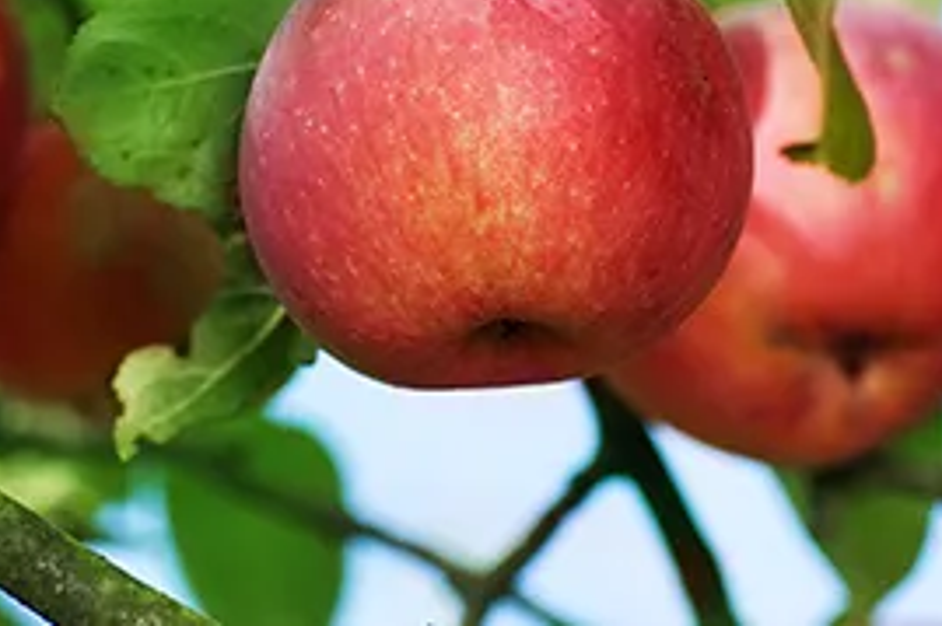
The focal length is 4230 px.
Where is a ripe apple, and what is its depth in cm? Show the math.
Position in the image: (495, 152)
Edges: (246, 215), (740, 92)
Size in the image = sqrt((740 - 246)^2 + (215 - 92)^2) = 509 px
True size: about 7.5 cm
Distance = focal length * true size / size in the image = 4230 * 7.5 / 509 = 62.3 cm
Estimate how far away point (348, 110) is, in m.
0.625
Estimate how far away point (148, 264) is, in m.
0.865
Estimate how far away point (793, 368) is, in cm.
79.2
